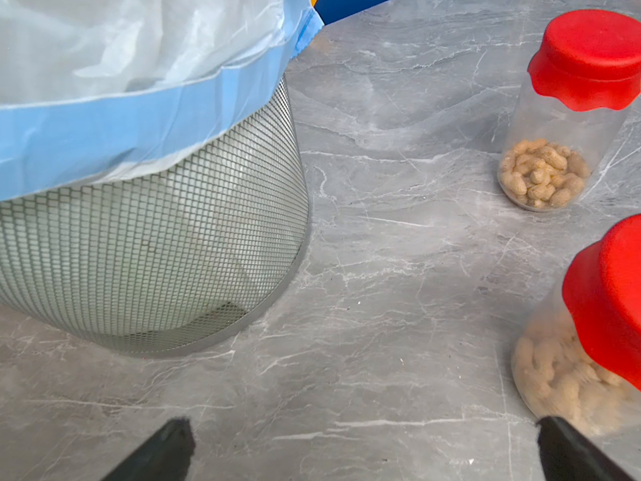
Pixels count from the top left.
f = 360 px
To fit around the jar at (581,81), the fingers should spread 3 inches.
